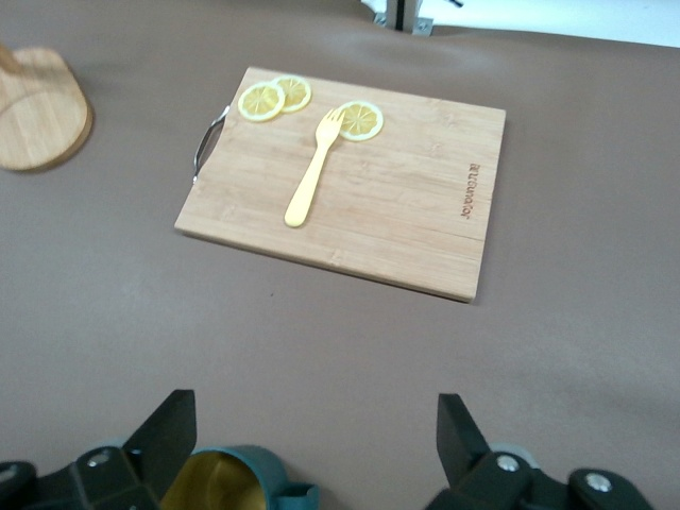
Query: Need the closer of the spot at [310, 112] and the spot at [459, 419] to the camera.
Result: I'd say the spot at [459, 419].
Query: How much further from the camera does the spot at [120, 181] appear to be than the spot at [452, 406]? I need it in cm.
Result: 36.5cm.
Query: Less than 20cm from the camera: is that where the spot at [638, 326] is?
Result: no
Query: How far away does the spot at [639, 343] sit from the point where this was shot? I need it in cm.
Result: Maybe 39.2cm.
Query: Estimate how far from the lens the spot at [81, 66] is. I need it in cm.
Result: It's 58.1cm away.
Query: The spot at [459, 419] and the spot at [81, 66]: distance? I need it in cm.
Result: Just about 69.1cm.
